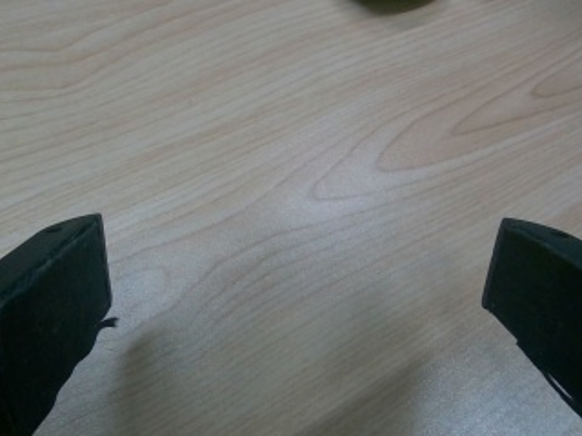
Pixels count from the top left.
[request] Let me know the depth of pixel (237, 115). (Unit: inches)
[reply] 6.0 in.
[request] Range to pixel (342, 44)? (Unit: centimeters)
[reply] 18.6 cm.
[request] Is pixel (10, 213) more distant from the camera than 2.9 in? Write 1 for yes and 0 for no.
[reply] 1
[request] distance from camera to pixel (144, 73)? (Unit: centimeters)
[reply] 16.1 cm.
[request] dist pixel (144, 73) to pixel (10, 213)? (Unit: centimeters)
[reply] 7.8 cm.
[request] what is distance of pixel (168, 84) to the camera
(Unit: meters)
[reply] 0.159 m.
